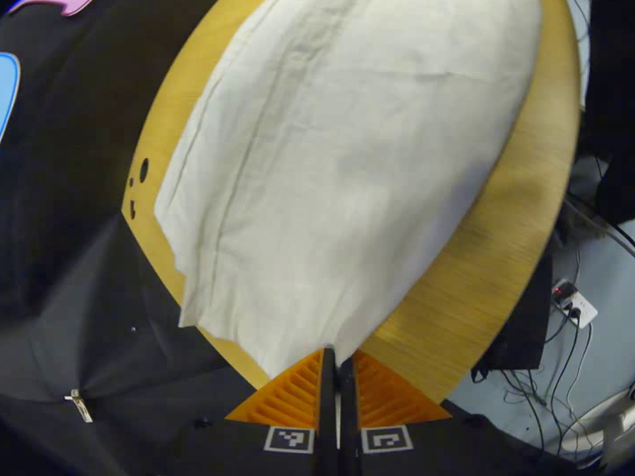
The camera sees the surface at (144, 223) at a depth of 481 millimeters.
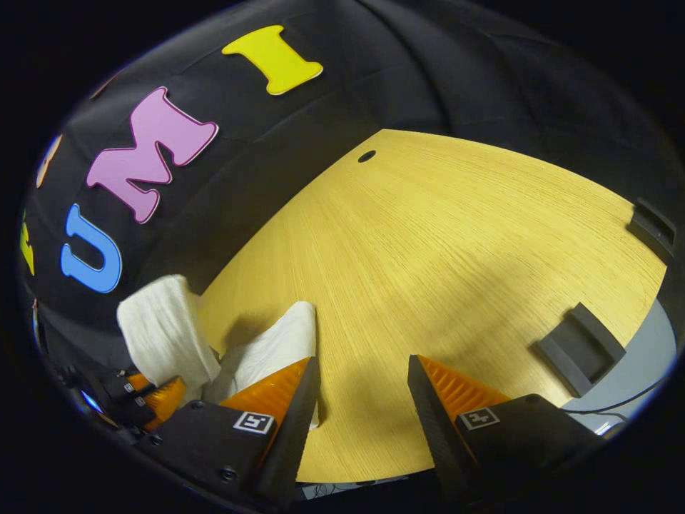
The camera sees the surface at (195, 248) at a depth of 646 millimeters.
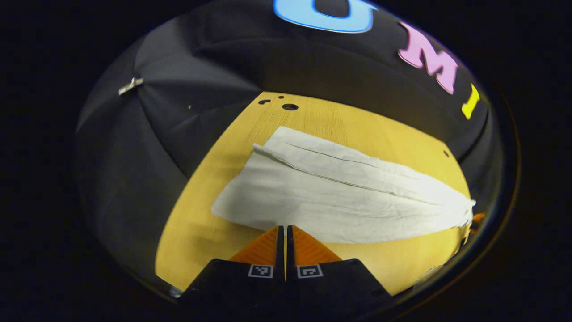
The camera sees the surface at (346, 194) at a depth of 223 millimeters.
